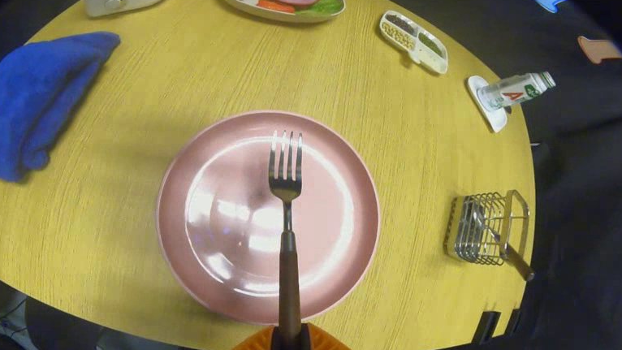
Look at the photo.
Let me know whether the surface at <181, 250> is farther from the camera than 10cm. Reply YES or NO.
Answer:
YES
depth from camera for the surface at <317, 283>
Answer:
23.0cm
is the surface at <396, 38> nearer to camera compared to the surface at <272, 265>
Reply YES or NO.
Answer:
NO
